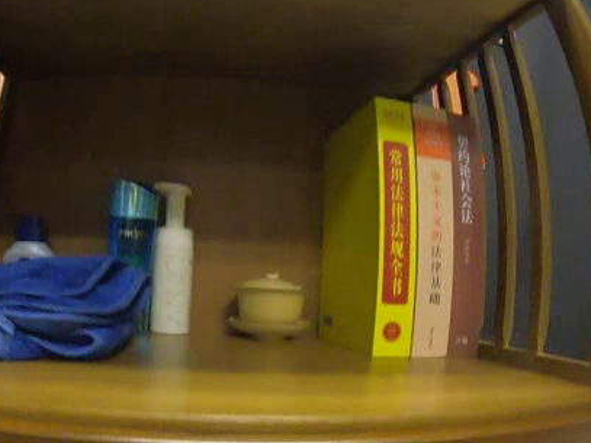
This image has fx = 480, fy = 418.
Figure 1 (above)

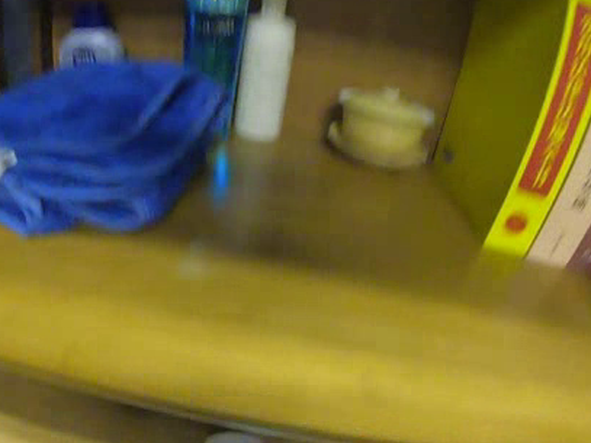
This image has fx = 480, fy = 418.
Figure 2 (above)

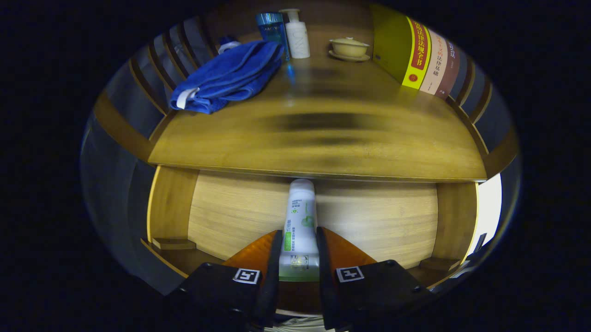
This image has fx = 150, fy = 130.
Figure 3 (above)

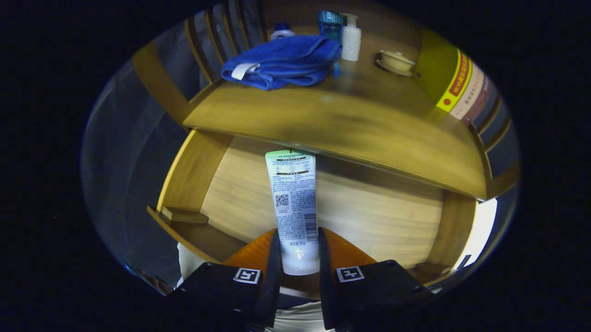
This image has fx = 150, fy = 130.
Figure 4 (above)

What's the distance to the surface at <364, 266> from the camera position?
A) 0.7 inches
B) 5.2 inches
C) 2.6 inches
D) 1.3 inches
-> C) 2.6 inches
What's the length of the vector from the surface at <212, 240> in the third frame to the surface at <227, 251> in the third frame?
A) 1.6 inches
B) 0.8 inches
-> A) 1.6 inches
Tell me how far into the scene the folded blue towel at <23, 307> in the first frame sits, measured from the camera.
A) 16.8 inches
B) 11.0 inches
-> B) 11.0 inches
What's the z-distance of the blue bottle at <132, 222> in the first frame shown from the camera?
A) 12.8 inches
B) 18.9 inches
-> B) 18.9 inches
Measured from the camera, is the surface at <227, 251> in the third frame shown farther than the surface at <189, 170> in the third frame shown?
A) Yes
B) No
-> B) No
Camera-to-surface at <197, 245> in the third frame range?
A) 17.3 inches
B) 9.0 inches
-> B) 9.0 inches
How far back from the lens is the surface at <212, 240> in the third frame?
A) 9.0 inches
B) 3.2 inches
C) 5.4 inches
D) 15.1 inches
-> A) 9.0 inches
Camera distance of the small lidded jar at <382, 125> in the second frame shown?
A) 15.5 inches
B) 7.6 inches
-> A) 15.5 inches
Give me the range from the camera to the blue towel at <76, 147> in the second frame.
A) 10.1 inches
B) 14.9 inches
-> A) 10.1 inches
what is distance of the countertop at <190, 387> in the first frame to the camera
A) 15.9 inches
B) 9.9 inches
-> B) 9.9 inches
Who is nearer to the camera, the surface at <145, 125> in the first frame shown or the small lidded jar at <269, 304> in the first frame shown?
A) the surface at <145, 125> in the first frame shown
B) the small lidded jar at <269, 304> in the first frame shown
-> B) the small lidded jar at <269, 304> in the first frame shown
